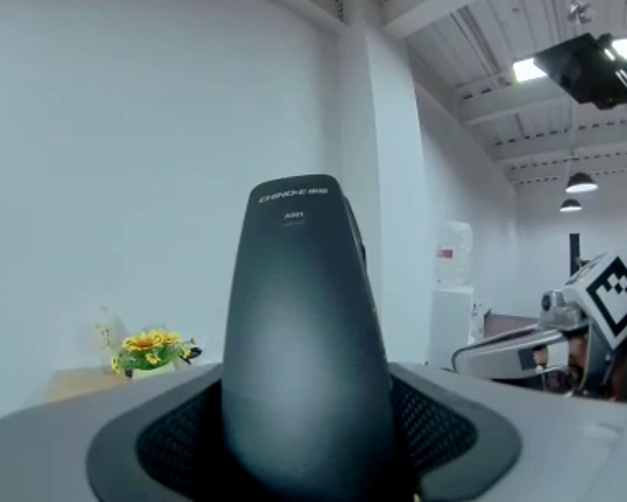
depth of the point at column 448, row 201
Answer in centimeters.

222.7 cm

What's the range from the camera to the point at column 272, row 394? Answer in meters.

0.081 m

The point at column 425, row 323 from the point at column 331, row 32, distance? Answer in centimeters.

198.3 cm

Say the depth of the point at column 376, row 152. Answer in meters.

1.211 m

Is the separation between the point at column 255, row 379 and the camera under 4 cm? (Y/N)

N

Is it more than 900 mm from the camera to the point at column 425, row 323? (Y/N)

Y

